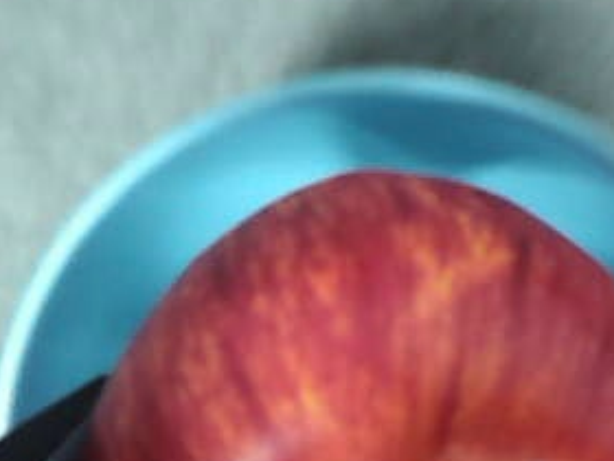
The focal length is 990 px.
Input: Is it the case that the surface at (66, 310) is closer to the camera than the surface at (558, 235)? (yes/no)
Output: no
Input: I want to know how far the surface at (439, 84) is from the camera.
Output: 14 centimetres
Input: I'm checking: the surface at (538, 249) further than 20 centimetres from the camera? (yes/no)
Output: no
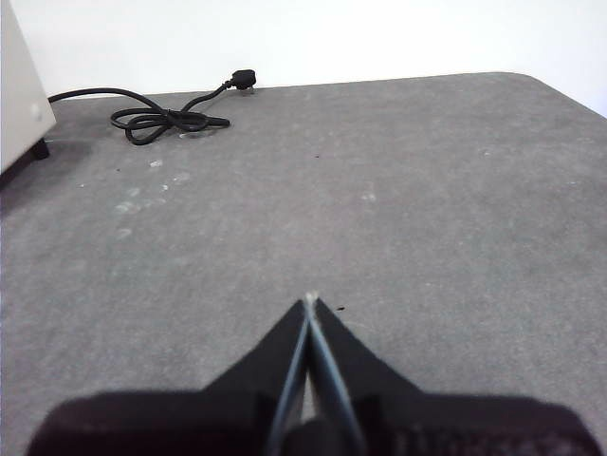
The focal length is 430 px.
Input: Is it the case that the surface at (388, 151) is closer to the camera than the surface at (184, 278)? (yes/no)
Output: no
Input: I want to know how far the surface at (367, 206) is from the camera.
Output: 40 centimetres
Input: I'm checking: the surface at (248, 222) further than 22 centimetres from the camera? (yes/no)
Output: yes
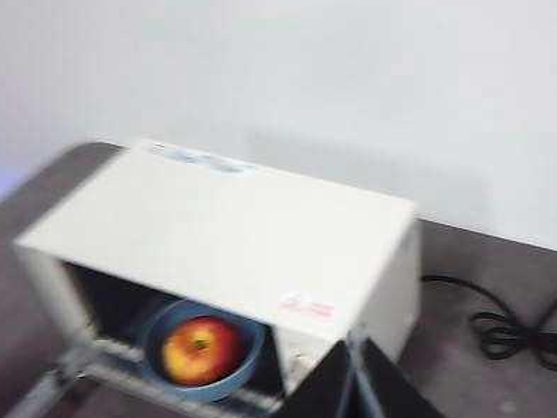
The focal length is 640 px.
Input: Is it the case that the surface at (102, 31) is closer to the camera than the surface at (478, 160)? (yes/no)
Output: no
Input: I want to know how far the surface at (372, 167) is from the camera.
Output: 92 centimetres
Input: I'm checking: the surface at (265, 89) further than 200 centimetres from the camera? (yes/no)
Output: no
